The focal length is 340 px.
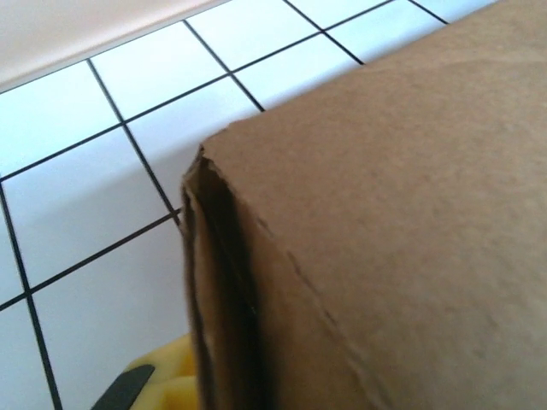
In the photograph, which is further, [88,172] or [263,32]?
[263,32]

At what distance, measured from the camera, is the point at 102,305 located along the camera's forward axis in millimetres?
201

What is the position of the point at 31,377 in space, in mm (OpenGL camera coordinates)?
(-132, -94, -184)

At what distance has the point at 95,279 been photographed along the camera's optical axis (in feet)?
0.688

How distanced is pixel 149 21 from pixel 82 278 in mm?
267

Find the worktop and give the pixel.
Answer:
(85, 128)

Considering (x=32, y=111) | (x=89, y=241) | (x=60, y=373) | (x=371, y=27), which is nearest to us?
(x=60, y=373)

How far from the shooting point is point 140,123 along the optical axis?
0.272 m

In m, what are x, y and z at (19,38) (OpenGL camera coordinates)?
(-0.232, 0.155, -0.308)

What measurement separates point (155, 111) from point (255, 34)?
124mm

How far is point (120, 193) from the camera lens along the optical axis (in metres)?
0.240

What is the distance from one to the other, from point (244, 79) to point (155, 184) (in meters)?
0.122

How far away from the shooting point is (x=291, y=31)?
0.319m

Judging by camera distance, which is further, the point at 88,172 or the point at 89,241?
the point at 88,172

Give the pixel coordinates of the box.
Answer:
(385, 213)

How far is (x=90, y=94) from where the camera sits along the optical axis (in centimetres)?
29.2

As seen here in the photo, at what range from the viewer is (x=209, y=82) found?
0.292m

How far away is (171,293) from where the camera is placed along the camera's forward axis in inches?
7.99
